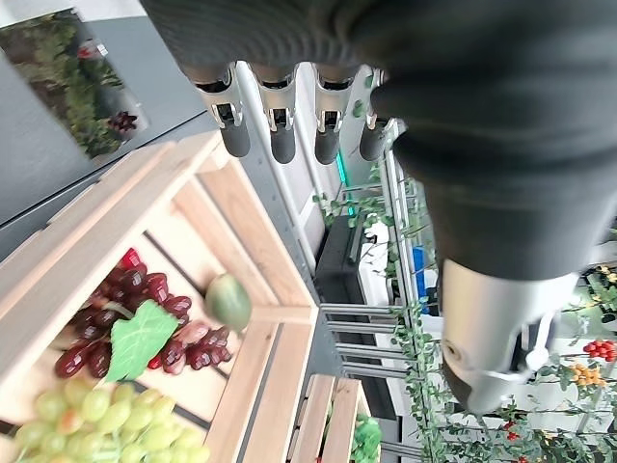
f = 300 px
The surface at (276, 362) — depth?
Maybe 54.2 centimetres.
Along the viewing direction, how far away is the surface at (110, 183)?
31.4 centimetres from the camera.
Is the surface at (232, 320) at less than 90 centimetres from the camera? Yes or no?
Yes
